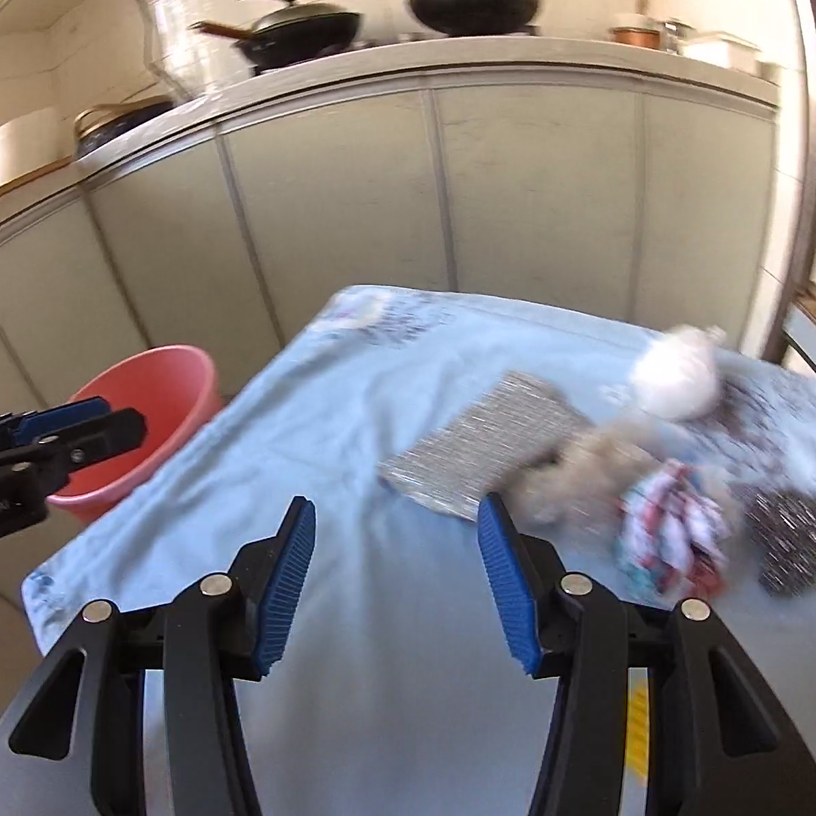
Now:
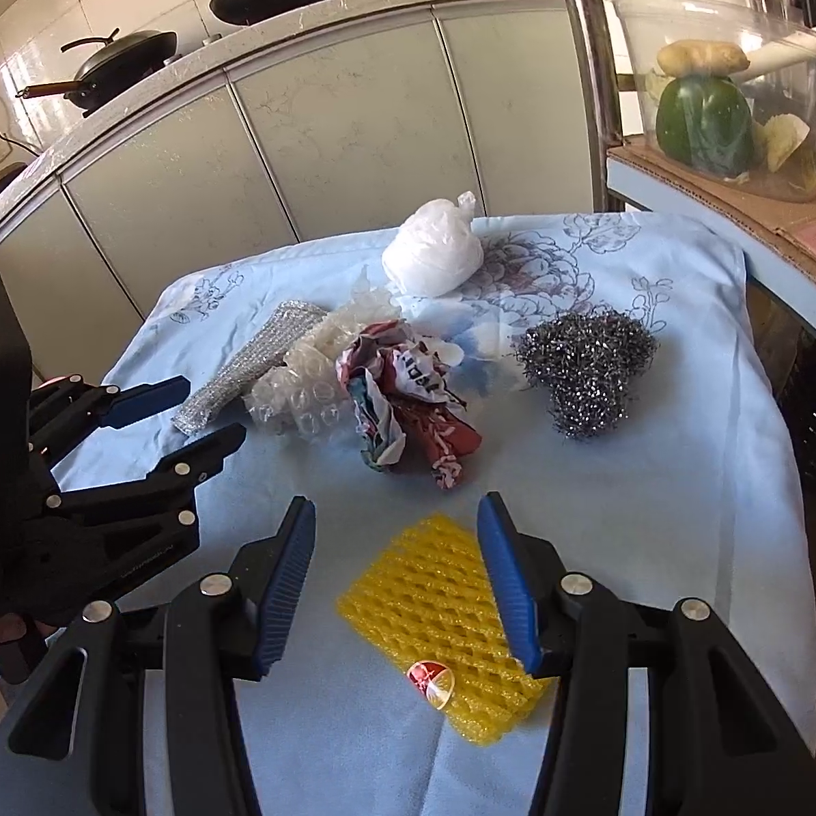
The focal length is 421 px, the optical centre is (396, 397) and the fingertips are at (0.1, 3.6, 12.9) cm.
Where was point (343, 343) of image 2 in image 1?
[620, 464]
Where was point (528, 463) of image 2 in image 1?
[736, 608]
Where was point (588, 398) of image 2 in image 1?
[792, 565]
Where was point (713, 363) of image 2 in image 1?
out of view
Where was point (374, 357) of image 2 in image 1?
[669, 499]
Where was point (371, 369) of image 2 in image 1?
[670, 511]
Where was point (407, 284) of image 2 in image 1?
[652, 401]
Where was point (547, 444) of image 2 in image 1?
[750, 594]
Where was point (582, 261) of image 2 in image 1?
[782, 422]
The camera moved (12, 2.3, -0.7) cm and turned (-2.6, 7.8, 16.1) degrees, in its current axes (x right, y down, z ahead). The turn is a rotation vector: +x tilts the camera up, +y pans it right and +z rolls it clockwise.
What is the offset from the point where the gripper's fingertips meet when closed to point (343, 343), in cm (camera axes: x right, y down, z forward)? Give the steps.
In image 1: (620, 464)
Lens distortion: too large to triangulate
Estimated depth ≈ 21.4 cm
Right of the camera = (x − centre x) × depth ÷ focal length = (343 − 396) × 21.4 ÷ 421 = -2.7 cm
Down from the camera = (y − centre y) × depth ÷ focal length = (343 − 397) × 21.4 ÷ 421 = -2.7 cm
From the fingertips = (right, down, depth) − fingertips = (-2.7, -2.7, 21.4) − (0.1, 3.6, 12.9) = (-2.8, -6.3, 8.5) cm
Is that point where the fingertips would close? no
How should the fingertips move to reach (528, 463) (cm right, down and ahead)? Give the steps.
In image 1: (736, 608)
Lens distortion: too large to triangulate
Estimated depth ≈ 17.7 cm
Right of the camera ≈ 5.8 cm
Down from the camera ≈ 2.9 cm
From the fingertips = (right, down, depth) − fingertips = (5.8, 2.9, 17.7) − (0.1, 3.6, 12.9) = (5.7, -0.7, 4.8) cm
Is that point where the fingertips would close? no
